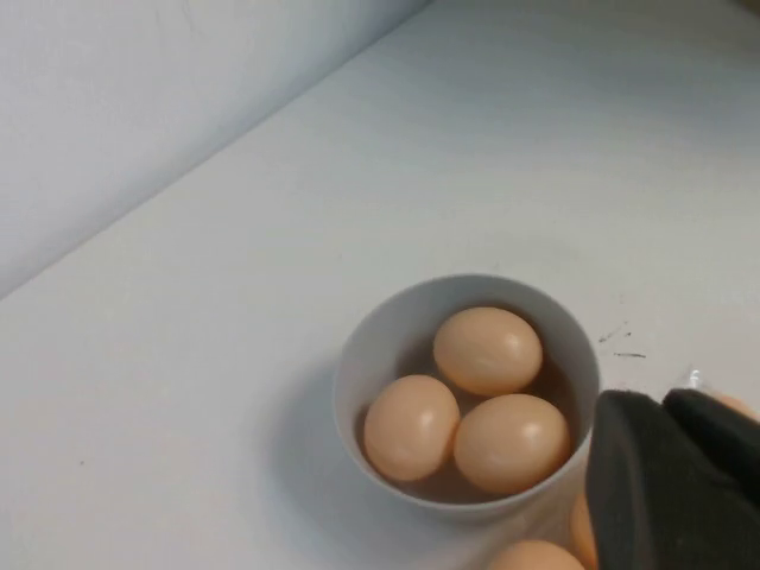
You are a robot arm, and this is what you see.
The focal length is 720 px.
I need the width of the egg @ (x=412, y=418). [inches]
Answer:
1.7 in
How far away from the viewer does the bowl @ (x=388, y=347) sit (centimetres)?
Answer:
37.4 cm
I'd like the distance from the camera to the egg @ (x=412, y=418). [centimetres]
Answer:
33.7 cm
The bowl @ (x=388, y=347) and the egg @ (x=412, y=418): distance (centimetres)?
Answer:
4.9 cm
